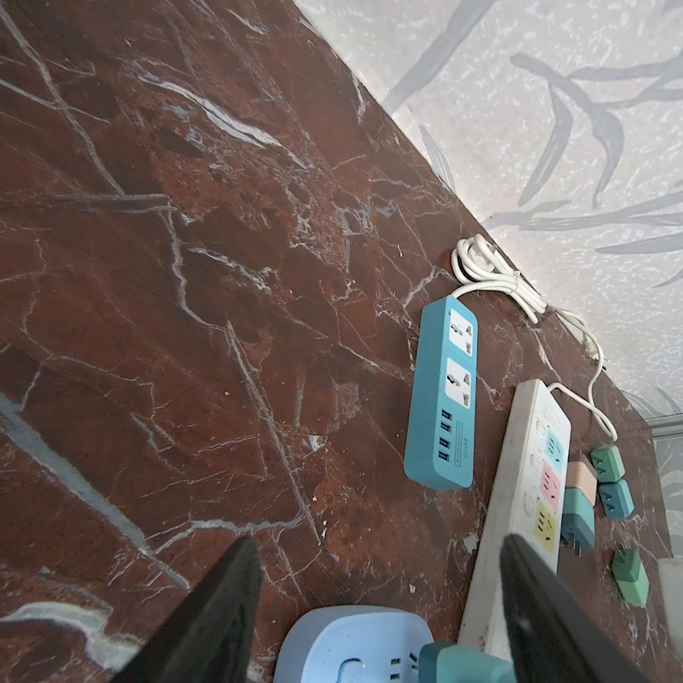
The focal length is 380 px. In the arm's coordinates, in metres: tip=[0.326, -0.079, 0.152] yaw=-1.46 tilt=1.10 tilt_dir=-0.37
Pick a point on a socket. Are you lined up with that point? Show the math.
Socket: at (350, 645)
Spot straight below the gripper: (180, 550)
Gap right in the image: about 0.083 m
Gap up in the image: about -0.043 m
Image right, in the arm's axes = (cos(yaw), sin(yaw)) = (cos(-1.46), sin(-1.46)) = (0.111, -0.994)
Image up, in the arm's axes = (-sin(yaw), cos(yaw)) = (0.994, 0.111)
Move = gap right * image right + gap up * image up = 0.083 * (0.111, -0.994) + (-0.043) * (0.994, 0.111) = (-0.034, -0.087) m
Goal = tip + move = (0.326, -0.079) + (-0.034, -0.087) = (0.292, -0.166) m
Distance to move = sqrt((-0.034)^2 + (-0.087)^2) = 0.093 m
Lined up (within 0.02 m)? 0.093 >= 0.02, so no
